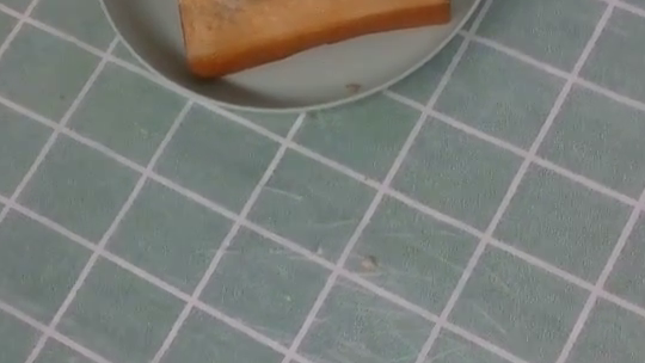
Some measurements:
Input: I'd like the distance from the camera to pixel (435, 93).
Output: Roughly 47.2 cm
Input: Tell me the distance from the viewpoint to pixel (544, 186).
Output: Roughly 44.9 cm
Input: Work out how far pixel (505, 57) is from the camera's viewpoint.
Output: Roughly 47.3 cm
